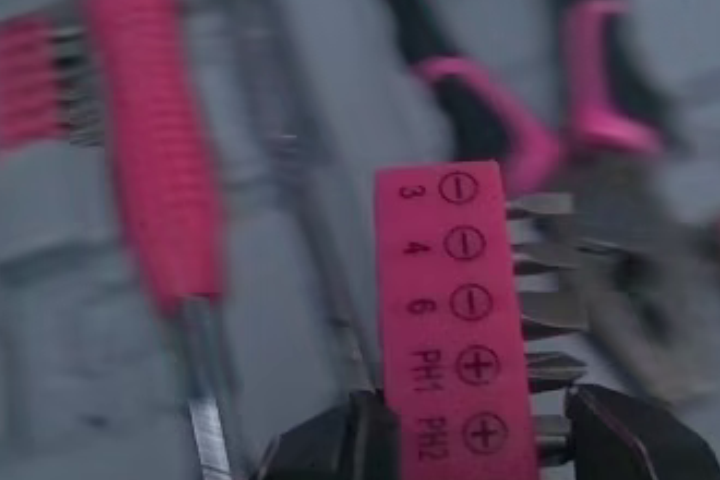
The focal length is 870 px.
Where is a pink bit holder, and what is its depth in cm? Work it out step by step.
Location: (452, 352)
Opposite edges: (382, 372), (525, 355)
Size in pixels = √((525 - 382)² + (372 - 355)²) = 144 px
True size ≈ 1.6 cm
Distance = focal length × true size / size in pixels = 870 × 1.6 / 144 = 9.7 cm
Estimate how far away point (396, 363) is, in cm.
9.8
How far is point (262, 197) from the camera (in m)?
0.20
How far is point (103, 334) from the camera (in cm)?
18.3
